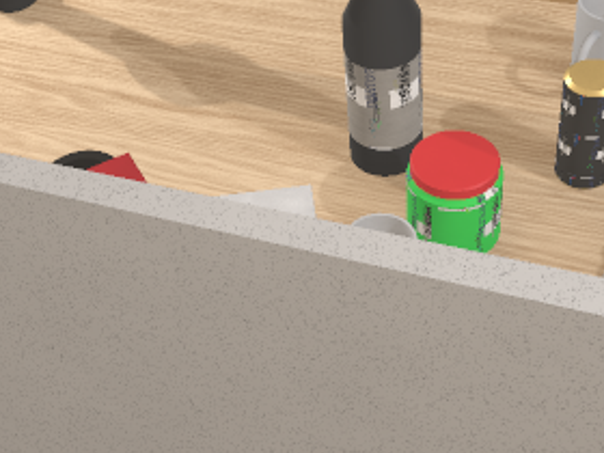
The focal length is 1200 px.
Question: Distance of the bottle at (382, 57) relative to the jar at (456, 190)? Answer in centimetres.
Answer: 15 centimeters.

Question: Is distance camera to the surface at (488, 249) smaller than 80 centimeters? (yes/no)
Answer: No.

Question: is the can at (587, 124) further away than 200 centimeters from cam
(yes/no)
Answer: No.

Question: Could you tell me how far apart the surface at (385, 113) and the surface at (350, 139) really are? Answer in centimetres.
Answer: 8 centimeters.

